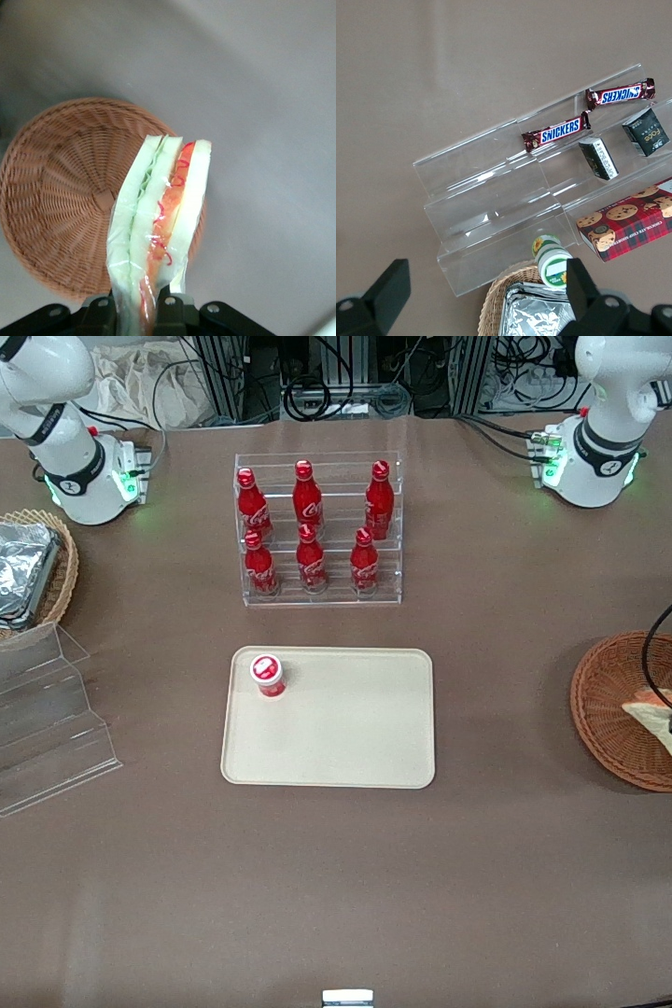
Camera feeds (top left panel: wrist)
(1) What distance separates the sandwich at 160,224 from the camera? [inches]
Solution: 5 in
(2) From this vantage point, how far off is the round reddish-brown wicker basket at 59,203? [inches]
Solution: 16 in
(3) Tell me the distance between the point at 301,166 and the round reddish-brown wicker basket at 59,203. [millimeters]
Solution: 357 mm
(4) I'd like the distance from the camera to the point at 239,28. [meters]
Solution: 0.38 m
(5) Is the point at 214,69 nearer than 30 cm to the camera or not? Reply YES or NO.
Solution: NO
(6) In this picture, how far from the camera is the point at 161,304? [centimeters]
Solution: 11 cm
